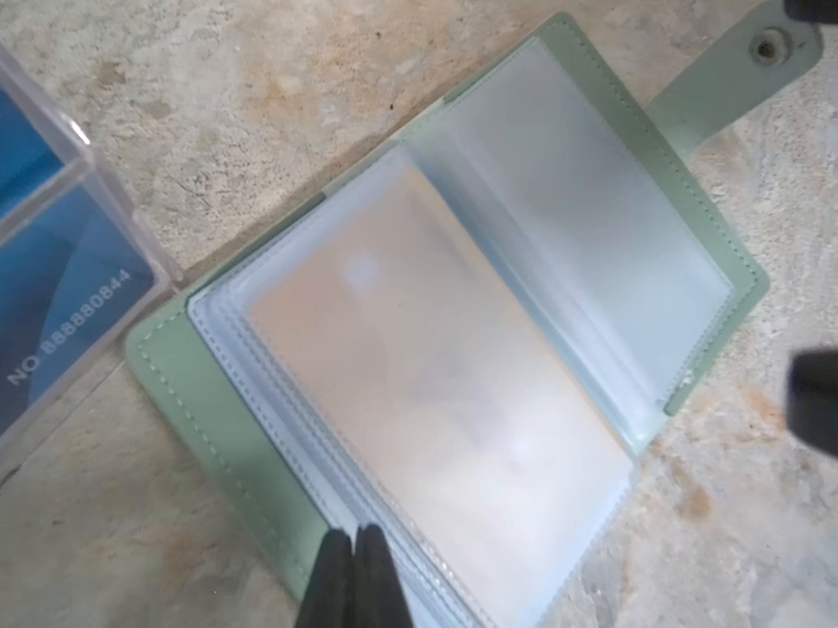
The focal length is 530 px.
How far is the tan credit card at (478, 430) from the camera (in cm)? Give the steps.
True size ≈ 9.0 cm
Edges: (327, 237), (578, 557)
Size in pixels = sqrt((578 - 327)^2 + (557 - 237)^2) = 407 px
Distance = focal length * true size / size in pixels = 530 * 9.0 / 407 = 11.7 cm
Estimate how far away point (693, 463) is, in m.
0.154
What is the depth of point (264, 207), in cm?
13.3
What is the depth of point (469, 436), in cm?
12.2
